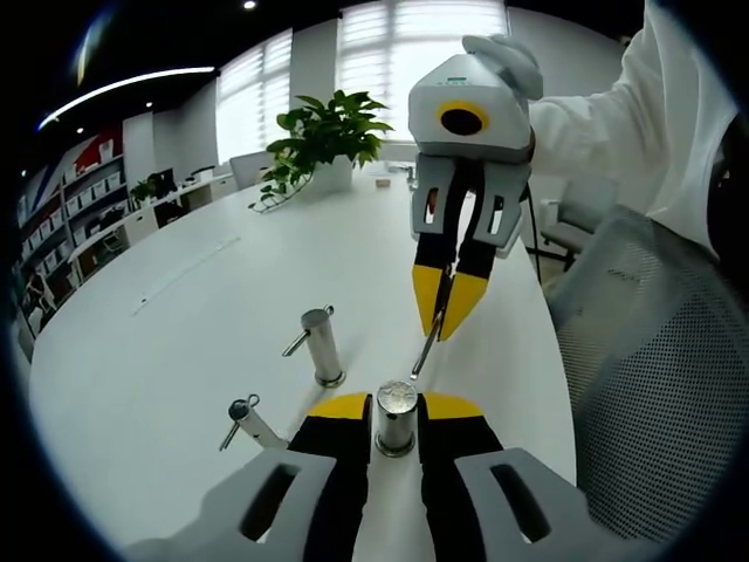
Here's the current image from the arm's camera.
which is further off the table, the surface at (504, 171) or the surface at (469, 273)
The surface at (504, 171).
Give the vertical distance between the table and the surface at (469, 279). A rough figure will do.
Approximately 93 mm.
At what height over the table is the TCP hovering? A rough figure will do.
Approximately 57 mm.
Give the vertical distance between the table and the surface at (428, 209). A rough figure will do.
Approximately 123 mm.
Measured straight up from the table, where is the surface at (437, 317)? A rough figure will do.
Approximately 65 mm.
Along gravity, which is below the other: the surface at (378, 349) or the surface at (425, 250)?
The surface at (378, 349).
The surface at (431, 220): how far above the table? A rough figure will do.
Approximately 117 mm.
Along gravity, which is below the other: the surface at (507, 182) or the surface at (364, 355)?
The surface at (364, 355).
